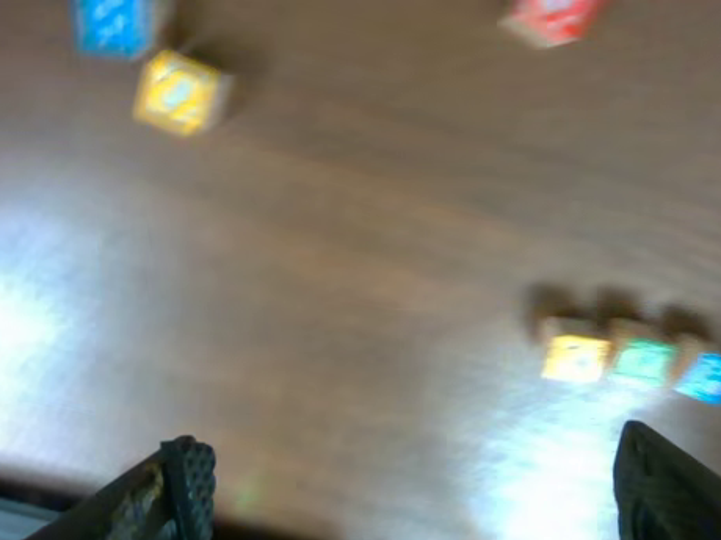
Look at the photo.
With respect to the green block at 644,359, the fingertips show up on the left side of the frame.
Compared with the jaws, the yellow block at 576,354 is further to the right in the image.
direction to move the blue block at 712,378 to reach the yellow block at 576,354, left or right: left
